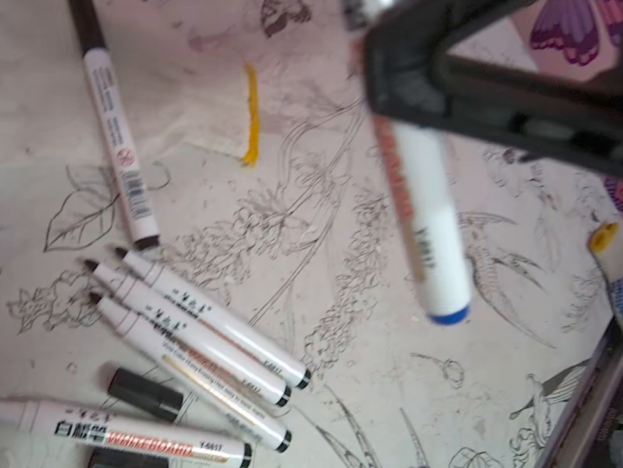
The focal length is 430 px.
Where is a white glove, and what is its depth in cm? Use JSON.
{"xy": [13, 76], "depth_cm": 21.9}
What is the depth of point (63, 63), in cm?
23.5
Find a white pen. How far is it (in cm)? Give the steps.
Location: (154, 274)
Edges: (118, 248), (309, 381)
Span in the image = √((309 − 118)² + (381 − 248)²) = 233 px
Real span ≈ 12.6 cm
Depth = focal length × real span ÷ span in the image = 430 × 12.6 ÷ 233 = 23.3 cm
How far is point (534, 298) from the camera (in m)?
0.405
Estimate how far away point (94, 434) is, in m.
0.190
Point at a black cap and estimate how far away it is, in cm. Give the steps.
Location: (132, 389)
Edges: (112, 378), (180, 411)
Span in the image = √((180 − 112)² + (411 − 378)²) = 76 px
Real span ≈ 3.5 cm
Depth = focal length × real span ÷ span in the image = 430 × 3.5 ÷ 76 = 19.8 cm
